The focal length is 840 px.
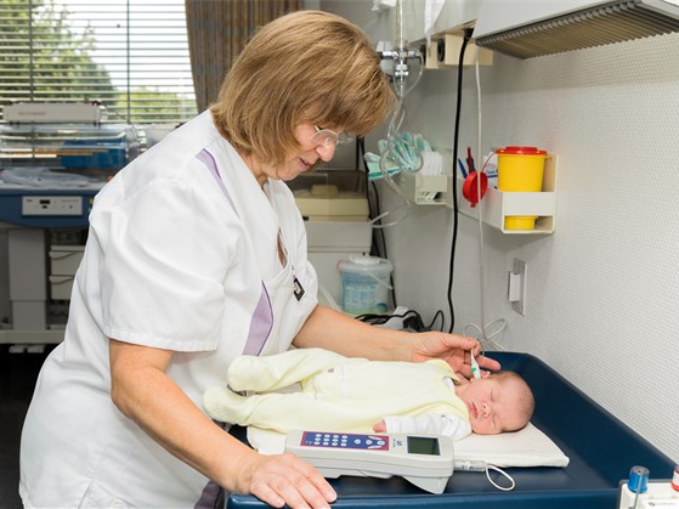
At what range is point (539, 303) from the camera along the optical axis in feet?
5.76

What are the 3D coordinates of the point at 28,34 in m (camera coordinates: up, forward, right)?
(1.27, 4.87, -1.80)

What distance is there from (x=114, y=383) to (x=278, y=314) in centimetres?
38

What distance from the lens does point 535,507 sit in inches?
42.1

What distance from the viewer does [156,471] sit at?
4.63 feet

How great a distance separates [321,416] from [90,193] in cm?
300

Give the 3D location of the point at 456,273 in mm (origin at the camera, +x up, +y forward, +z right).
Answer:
(-53, 2321, 320)

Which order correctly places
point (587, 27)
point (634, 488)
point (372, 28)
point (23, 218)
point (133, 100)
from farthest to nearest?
point (133, 100) → point (23, 218) → point (372, 28) → point (587, 27) → point (634, 488)

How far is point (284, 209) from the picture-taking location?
1.64m

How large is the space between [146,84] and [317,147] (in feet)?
12.8

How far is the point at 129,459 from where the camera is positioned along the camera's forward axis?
1397mm

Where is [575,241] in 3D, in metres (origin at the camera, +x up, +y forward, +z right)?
(0.02, 1.58, 0.44)

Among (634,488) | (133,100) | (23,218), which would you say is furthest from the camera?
(133,100)

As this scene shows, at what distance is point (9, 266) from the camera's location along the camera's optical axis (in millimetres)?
4573

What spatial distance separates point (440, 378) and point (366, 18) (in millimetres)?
2287

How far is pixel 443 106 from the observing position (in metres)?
2.44

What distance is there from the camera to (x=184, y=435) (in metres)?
1.16

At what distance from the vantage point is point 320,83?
1305 millimetres

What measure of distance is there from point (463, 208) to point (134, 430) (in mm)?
967

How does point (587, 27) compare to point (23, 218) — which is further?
point (23, 218)

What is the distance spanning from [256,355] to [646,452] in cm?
65
